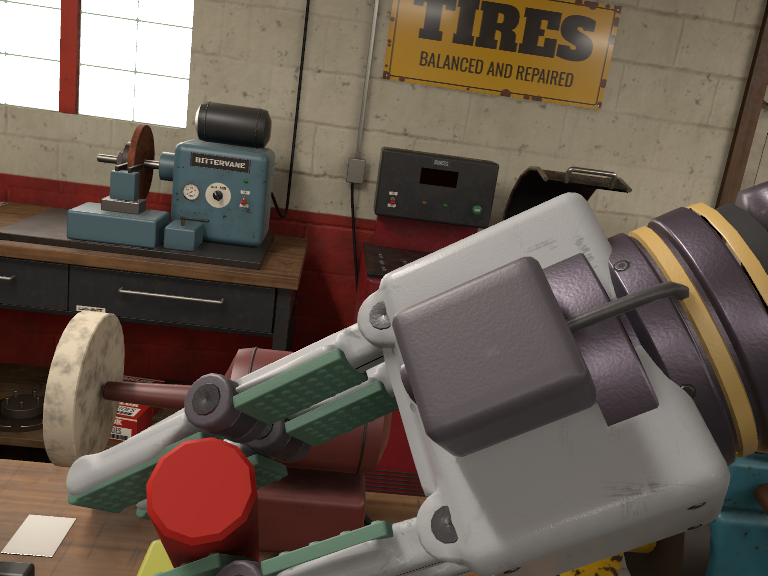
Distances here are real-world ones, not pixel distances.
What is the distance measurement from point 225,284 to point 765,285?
2.209 metres

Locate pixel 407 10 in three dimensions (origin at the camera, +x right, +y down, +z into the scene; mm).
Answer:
(91, -1076, 2738)

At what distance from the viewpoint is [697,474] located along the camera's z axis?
0.143m

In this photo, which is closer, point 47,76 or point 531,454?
point 531,454

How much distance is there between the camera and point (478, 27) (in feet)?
9.087

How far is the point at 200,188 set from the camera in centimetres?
240.1

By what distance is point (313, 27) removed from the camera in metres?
2.739

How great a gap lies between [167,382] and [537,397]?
3028 millimetres

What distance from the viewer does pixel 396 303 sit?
185 millimetres

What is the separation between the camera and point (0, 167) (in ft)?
9.208

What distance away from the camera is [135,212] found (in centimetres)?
229.0

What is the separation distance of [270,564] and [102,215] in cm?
226.1

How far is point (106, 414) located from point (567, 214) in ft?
2.947

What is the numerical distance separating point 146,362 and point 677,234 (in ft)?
10.189

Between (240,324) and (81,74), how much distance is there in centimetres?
129.9

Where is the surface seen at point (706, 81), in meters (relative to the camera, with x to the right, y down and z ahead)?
(1.315, -0.842, 2.880)

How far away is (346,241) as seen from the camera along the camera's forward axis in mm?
2965

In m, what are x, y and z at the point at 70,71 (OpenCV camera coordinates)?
(-1.228, -0.848, 2.767)

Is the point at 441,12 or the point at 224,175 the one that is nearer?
the point at 224,175

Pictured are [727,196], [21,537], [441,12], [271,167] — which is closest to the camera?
[21,537]

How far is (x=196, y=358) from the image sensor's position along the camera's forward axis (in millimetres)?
3060

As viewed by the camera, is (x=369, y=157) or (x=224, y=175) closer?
(x=224, y=175)

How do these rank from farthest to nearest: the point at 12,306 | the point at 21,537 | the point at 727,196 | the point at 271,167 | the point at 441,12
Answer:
the point at 727,196 → the point at 441,12 → the point at 271,167 → the point at 12,306 → the point at 21,537
